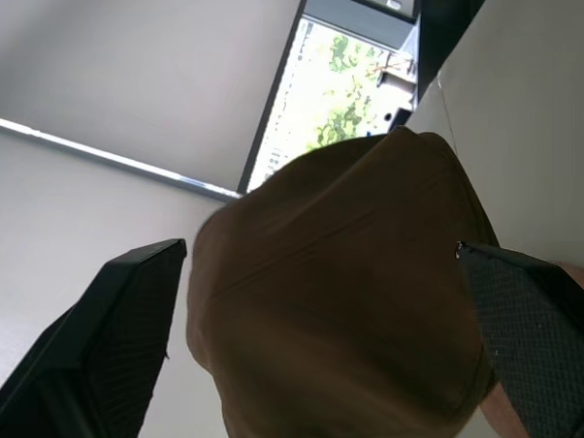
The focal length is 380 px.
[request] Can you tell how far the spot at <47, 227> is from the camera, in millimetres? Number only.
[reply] 802
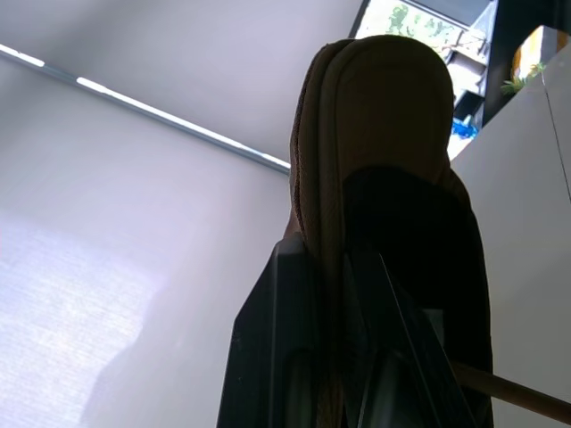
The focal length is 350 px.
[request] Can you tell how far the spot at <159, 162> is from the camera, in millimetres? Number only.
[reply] 846
